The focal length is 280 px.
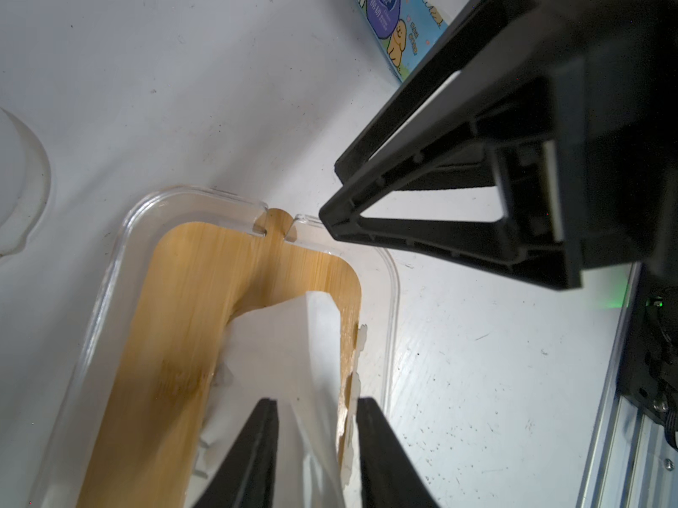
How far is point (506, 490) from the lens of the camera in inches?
9.83

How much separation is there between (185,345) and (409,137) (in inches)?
4.52

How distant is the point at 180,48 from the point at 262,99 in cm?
8.1

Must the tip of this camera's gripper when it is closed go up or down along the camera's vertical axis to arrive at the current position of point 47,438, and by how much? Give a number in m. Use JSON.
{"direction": "down", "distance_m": 0.057}

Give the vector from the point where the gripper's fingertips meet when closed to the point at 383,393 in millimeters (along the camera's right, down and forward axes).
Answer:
(41, 56, 138)

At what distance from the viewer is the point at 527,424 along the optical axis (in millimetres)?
269

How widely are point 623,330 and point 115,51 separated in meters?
0.55

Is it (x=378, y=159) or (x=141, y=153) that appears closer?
(x=378, y=159)

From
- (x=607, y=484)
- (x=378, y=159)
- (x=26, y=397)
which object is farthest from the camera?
(x=607, y=484)

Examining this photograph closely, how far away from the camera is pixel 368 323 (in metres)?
0.24

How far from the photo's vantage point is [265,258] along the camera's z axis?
135 millimetres

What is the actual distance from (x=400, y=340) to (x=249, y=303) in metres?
0.16

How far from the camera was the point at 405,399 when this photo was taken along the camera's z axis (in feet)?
0.78

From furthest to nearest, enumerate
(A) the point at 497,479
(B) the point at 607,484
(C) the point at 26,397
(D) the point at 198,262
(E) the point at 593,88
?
(B) the point at 607,484 → (A) the point at 497,479 → (C) the point at 26,397 → (D) the point at 198,262 → (E) the point at 593,88

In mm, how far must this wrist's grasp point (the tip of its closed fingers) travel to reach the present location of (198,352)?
59

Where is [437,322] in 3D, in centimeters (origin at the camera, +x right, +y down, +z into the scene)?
(8.6, 5.7, 26.2)

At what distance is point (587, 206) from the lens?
7.1 cm

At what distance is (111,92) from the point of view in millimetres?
215

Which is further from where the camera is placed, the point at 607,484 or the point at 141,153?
the point at 607,484

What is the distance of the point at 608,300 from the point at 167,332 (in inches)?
16.70

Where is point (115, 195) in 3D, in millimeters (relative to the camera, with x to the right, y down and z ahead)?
(-167, -41, 201)

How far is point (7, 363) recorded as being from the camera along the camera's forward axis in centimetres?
16.3

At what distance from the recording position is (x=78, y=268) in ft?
0.60

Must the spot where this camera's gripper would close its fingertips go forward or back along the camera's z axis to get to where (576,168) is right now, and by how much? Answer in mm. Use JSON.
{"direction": "back", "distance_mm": 31}

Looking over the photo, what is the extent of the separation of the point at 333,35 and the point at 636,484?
50.2cm

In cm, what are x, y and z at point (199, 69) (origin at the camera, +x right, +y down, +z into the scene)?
(-12.4, -15.3, 24.2)

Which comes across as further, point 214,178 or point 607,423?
point 607,423
